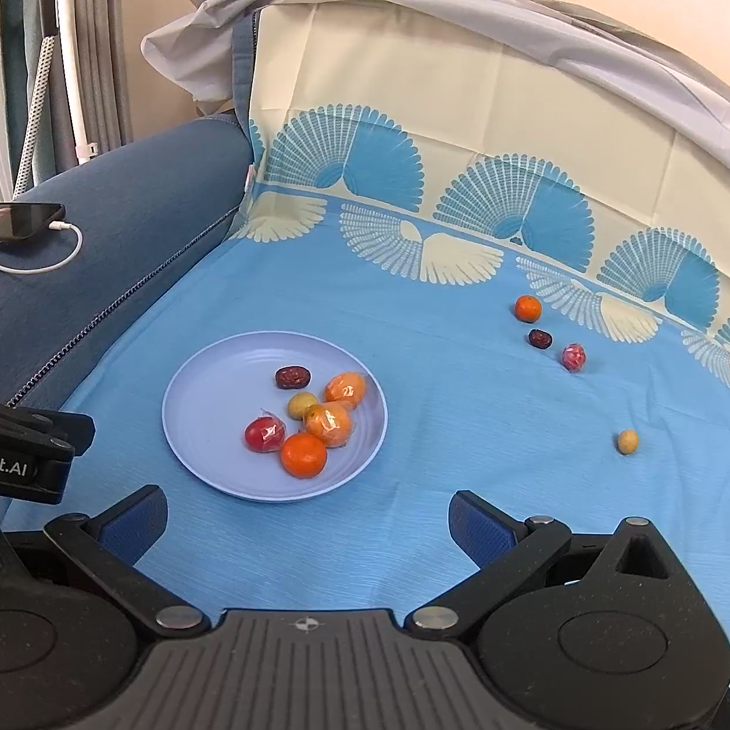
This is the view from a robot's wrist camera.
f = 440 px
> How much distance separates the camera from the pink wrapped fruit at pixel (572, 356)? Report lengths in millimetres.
It's 467 millimetres away.
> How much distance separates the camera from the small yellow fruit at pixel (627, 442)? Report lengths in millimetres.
It's 381 millimetres away.
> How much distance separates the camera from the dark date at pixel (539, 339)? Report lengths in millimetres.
It's 498 millimetres away.
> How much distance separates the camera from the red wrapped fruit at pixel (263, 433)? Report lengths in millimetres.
It's 365 millimetres away.
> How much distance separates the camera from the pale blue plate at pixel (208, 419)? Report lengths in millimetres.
It's 396 millimetres away.
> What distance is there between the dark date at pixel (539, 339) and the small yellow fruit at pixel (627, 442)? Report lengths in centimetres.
Close to 17.8 centimetres.
